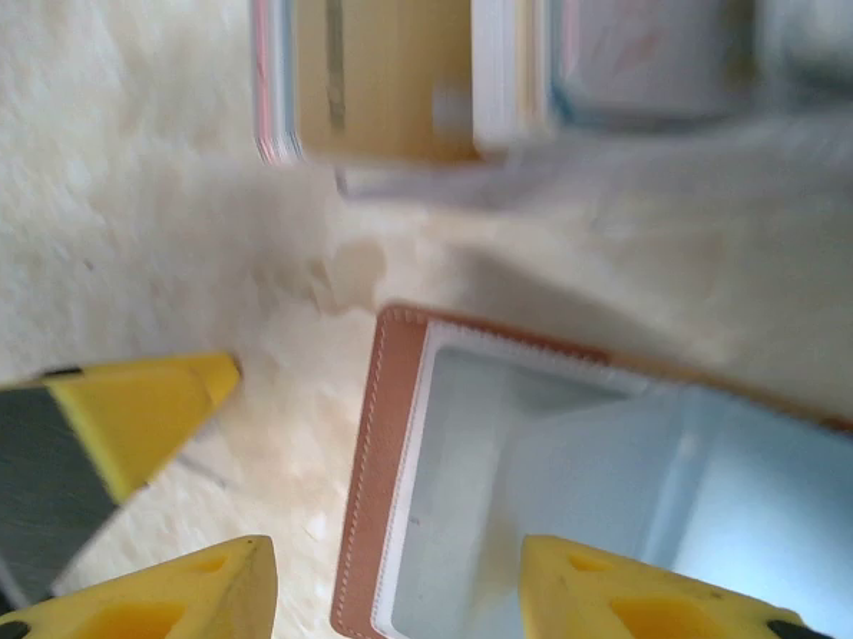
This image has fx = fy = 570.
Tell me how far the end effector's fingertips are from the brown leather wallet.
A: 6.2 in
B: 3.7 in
B
